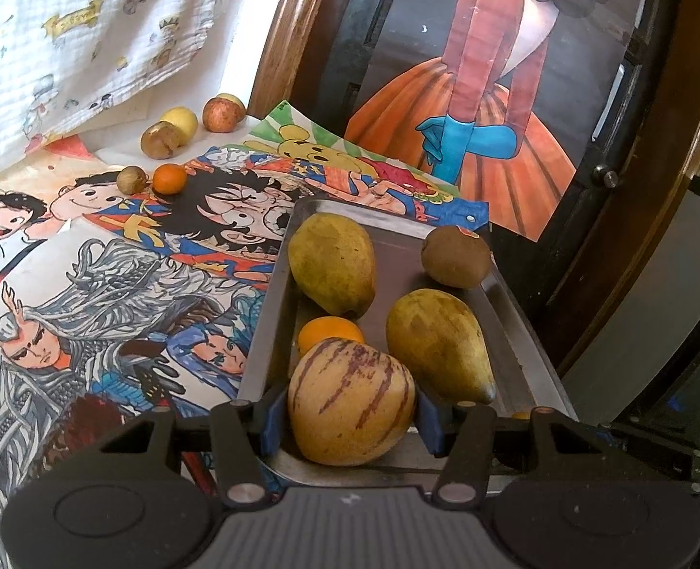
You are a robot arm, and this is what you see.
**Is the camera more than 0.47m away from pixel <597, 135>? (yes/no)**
yes

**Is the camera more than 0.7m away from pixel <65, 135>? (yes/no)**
no

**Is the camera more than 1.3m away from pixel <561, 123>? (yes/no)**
no

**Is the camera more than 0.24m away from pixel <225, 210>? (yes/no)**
yes

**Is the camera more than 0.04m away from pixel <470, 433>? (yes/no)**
yes

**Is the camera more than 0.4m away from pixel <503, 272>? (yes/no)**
yes

